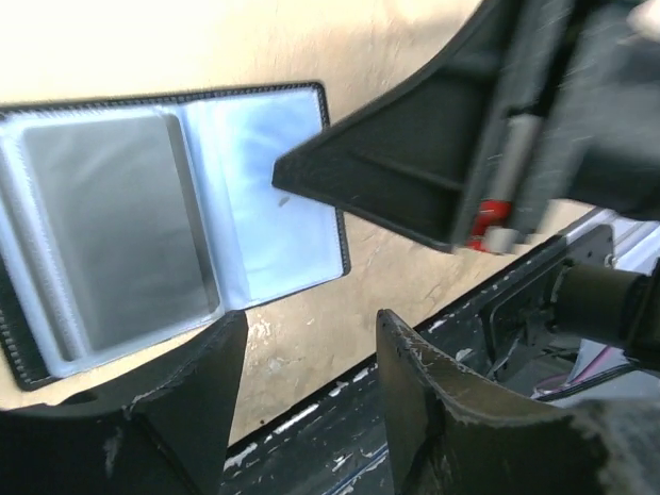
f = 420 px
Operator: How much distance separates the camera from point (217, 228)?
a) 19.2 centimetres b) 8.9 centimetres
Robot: a)
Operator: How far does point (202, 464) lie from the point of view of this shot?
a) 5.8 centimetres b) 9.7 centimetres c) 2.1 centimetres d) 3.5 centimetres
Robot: b)
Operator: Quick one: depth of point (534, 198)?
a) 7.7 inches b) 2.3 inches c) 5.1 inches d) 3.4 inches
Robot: c)
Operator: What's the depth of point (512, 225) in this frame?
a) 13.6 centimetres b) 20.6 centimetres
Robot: a)
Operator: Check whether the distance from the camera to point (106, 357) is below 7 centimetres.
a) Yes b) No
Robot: b)
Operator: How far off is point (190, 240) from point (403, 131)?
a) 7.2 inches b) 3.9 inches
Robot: b)
